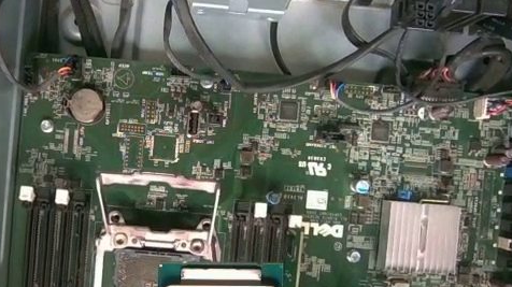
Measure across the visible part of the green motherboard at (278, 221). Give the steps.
Real size: about 30.6 cm
Opposite edges: (13, 210), (497, 231)
Apparent size = sqrt((497 - 13)^2 + (231 - 210)^2) = 484 px
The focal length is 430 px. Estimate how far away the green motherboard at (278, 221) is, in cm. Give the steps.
Distance = focal length * real size / apparent size = 430 * 30.6 / 484 = 27.2 cm
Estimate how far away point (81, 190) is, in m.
0.26
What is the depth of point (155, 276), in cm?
26.0
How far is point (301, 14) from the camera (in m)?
0.28
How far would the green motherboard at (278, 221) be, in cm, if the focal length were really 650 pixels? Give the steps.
Distance = focal length * real size / apparent size = 650 * 30.6 / 484 = 41.1 cm
